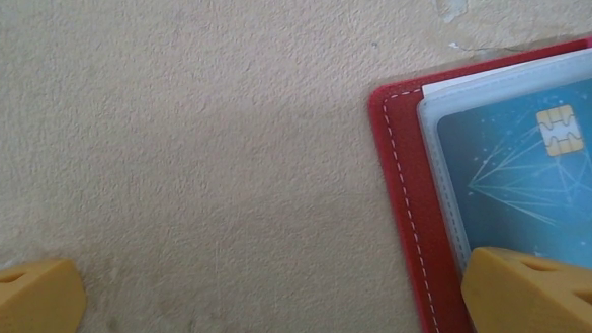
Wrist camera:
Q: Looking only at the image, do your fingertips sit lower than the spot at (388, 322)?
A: no
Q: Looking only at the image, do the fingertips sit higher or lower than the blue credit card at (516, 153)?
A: lower
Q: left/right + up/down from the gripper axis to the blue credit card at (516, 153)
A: right by 58mm, then up by 26mm
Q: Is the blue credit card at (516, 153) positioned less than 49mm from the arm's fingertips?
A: no
